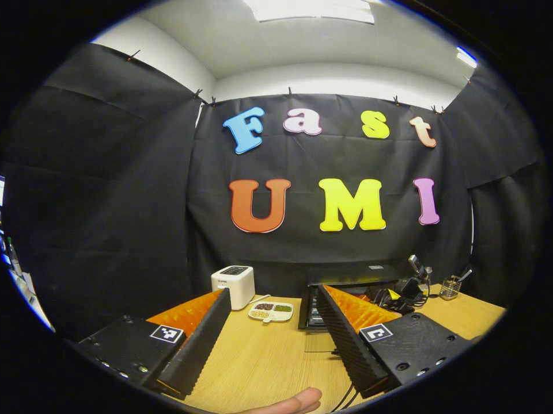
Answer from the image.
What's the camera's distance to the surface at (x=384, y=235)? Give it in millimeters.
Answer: 766 millimeters.
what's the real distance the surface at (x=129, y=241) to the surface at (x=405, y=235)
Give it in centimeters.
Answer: 125.7 centimeters.
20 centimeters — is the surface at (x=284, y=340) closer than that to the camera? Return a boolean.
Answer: False
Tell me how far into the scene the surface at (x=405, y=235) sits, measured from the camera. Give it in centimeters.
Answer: 74.1 centimeters.
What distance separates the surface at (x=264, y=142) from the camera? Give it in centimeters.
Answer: 96.2 centimeters.
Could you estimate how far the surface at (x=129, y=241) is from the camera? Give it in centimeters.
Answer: 56.2 centimeters.
